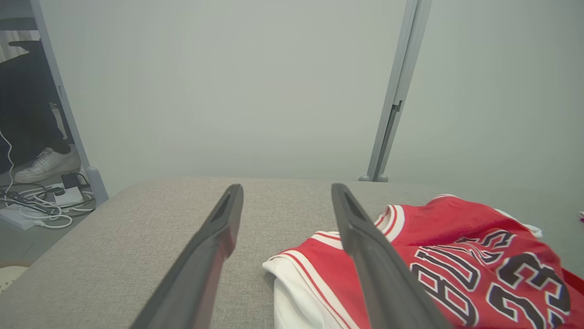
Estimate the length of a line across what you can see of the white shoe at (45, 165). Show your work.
True size ≈ 14.0 cm
Edges: (41, 152), (49, 177)
Size in the image = sqrt((49 - 41)^2 + (177 - 152)^2) = 26 px
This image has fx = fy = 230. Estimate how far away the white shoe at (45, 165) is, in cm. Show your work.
Depth = focal length * true size / size in the image = 230 * 14.0 / 26 = 123.8 cm
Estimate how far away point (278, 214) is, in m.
0.359
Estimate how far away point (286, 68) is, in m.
0.638
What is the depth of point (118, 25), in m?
0.566
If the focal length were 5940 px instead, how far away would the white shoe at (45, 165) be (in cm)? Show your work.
Depth = focal length * true size / size in the image = 5940 * 14.0 / 26 = 3198.5 cm
